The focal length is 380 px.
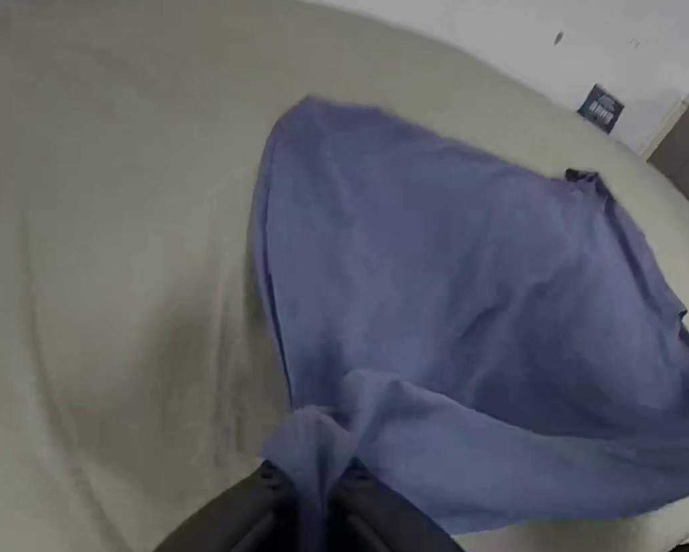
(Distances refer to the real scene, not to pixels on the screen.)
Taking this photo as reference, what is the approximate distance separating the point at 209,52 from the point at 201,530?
1.689 feet

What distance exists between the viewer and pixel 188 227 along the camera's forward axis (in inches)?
9.67

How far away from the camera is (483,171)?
1.304 ft

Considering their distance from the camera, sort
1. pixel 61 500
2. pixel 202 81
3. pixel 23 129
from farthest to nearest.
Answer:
pixel 202 81 → pixel 23 129 → pixel 61 500

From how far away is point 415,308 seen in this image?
0.876 feet

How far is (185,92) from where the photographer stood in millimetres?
343

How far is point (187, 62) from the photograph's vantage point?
0.386 m

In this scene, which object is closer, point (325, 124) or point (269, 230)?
point (269, 230)

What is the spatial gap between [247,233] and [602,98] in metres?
1.403

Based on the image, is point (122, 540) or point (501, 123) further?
point (501, 123)

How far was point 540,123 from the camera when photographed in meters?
0.721

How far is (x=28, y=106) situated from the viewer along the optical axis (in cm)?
26.5

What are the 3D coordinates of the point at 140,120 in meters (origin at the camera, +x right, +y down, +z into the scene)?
(-0.183, -0.145, 0.296)

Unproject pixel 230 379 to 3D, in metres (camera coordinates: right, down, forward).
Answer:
(-0.062, 0.056, 0.196)

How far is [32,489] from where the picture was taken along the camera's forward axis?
0.398 feet

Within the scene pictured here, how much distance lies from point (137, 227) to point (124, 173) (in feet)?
0.198

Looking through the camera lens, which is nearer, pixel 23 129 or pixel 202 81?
pixel 23 129

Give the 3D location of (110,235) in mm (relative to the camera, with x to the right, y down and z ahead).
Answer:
(-155, -29, 220)

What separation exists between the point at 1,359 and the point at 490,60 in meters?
1.280

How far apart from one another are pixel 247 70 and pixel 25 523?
480mm

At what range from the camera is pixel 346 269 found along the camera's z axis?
26.2 centimetres

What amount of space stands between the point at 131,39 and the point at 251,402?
0.500m

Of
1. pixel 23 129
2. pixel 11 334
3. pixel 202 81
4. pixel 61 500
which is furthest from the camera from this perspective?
pixel 202 81
